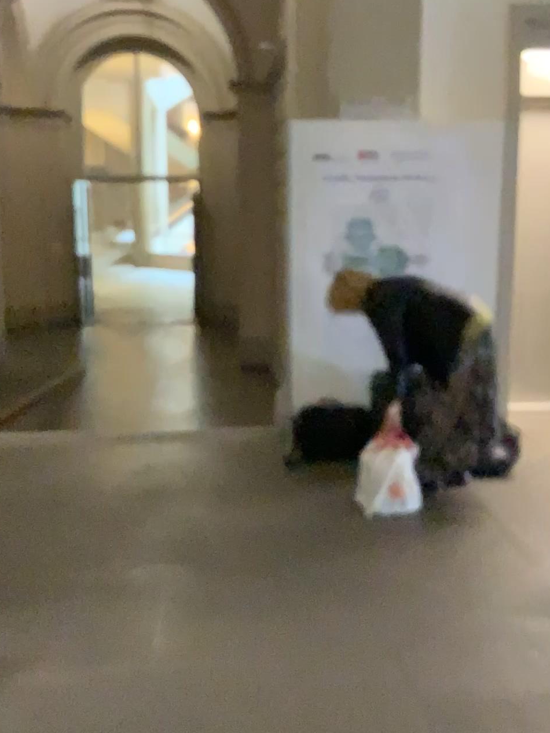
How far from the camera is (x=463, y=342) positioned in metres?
4.62

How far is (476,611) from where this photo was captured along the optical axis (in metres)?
3.44

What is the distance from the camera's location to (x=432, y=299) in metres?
4.66

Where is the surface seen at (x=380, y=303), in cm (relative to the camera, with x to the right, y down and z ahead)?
(54, -32, 475)

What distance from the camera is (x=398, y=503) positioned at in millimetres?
4486

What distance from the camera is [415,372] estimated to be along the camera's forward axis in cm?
471

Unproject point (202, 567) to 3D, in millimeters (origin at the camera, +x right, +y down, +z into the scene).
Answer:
(-296, 830, 3879)

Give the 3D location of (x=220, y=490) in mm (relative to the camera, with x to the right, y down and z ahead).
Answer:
(-283, 641, 4888)

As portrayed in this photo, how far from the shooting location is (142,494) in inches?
189

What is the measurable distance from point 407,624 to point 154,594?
3.18 feet

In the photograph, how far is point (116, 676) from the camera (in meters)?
3.00

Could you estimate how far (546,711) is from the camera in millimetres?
2771

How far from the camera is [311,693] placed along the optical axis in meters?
2.88
